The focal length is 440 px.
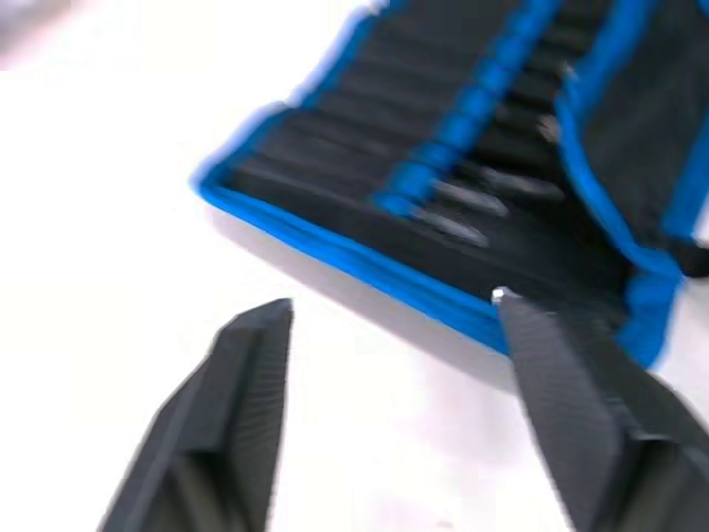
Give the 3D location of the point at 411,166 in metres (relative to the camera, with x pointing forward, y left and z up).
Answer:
(0.166, -0.021, 0.037)

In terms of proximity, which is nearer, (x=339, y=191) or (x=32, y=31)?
(x=339, y=191)

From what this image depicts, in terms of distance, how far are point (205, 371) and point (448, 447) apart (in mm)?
85

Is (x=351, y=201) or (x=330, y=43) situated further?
(x=330, y=43)

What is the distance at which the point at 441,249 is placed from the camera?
0.143 m

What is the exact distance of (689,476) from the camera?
0.054 m

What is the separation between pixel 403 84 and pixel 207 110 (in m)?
0.102

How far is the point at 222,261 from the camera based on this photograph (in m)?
0.175

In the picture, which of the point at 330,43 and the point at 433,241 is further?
the point at 330,43

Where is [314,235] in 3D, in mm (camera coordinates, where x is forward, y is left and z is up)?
(152, 14, 10)

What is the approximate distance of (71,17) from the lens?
267 millimetres

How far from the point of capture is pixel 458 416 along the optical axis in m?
0.130

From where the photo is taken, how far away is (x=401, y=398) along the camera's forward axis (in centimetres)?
13.6

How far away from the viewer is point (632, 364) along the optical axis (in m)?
0.065

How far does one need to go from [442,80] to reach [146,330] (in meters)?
0.159

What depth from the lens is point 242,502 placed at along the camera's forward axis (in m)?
0.061

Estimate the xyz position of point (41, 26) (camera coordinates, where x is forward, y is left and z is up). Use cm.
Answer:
(25.6, 18.6, 14.1)

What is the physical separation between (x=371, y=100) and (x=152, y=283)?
0.121 meters

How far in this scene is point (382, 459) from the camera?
12.8 cm

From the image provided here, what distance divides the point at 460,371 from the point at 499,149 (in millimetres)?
85

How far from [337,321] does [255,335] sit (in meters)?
0.080
